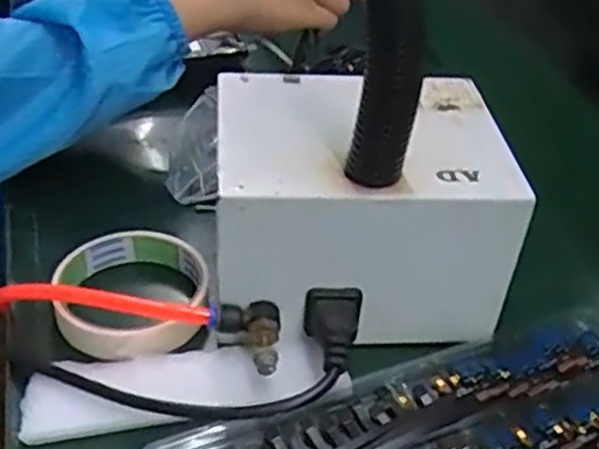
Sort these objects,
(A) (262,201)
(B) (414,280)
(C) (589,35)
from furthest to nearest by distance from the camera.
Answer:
(C) (589,35) → (B) (414,280) → (A) (262,201)

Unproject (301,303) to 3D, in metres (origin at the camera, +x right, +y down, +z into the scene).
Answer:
(0.001, 0.042, 0.393)

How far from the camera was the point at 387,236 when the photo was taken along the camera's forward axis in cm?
37.0

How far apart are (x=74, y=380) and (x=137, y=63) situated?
0.215 metres

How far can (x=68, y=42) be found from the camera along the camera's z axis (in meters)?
0.495

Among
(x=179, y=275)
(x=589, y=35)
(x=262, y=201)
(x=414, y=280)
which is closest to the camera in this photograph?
(x=262, y=201)

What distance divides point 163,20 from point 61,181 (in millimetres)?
165

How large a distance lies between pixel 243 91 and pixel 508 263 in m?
0.177

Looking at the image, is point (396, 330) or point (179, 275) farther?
point (179, 275)

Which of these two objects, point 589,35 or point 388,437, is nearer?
point 388,437

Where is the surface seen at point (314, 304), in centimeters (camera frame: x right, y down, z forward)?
(0.8, 4.1, 38.5)

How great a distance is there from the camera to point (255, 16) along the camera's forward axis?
1.859ft

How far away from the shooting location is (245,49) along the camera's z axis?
662 mm

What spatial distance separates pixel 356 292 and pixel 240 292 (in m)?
0.060

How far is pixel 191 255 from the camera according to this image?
0.441 m

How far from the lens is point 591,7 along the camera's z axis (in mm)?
1474

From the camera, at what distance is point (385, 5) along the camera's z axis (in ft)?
1.027

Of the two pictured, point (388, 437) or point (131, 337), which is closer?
point (388, 437)

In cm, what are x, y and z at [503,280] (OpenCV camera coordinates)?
(10.7, 2.9, 39.1)

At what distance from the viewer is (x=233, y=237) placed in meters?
0.360

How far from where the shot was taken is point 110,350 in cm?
38.9

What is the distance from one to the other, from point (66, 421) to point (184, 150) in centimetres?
27.8

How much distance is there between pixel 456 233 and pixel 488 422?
9.5 cm
